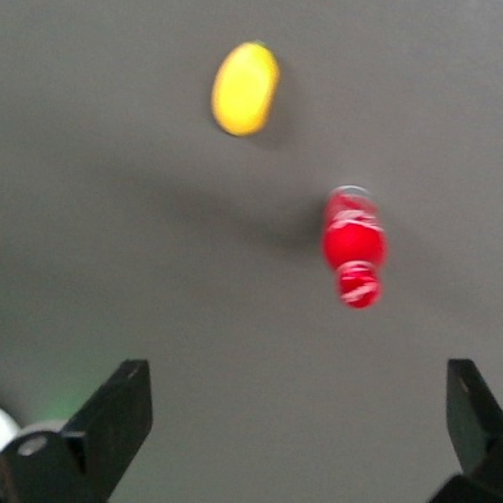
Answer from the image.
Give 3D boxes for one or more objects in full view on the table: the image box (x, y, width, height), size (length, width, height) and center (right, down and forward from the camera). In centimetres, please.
- red bottle: [323, 186, 64, 122]; [4.5, 3.3, 18.7]; [8.1, -1.5, 40.6] cm

